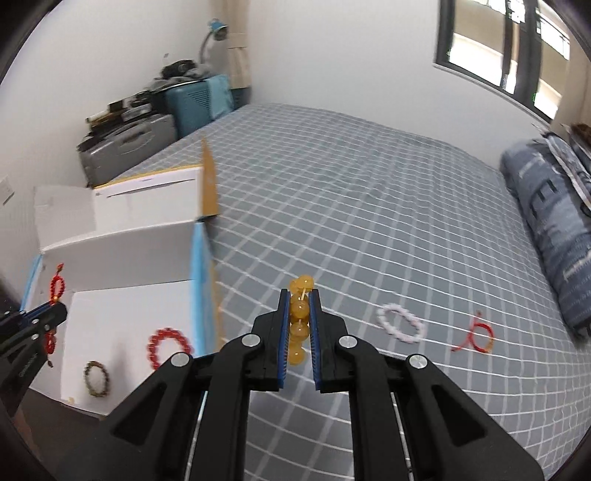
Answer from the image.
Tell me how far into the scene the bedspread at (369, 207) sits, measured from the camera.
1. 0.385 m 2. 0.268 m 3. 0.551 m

3.

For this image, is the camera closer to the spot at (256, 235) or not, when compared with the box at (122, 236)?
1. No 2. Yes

1.

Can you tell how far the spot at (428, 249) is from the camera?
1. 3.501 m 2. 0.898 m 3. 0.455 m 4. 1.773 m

3.

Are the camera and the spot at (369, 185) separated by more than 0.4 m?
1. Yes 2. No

1.

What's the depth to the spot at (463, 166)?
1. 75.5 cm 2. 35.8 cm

1.

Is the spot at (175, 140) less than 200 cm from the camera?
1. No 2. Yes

2.

